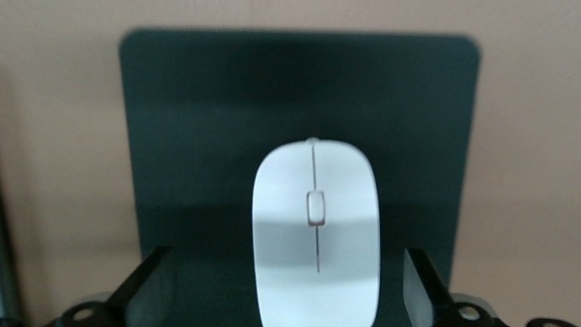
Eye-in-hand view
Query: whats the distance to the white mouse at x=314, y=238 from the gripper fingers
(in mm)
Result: Estimated at 29mm.
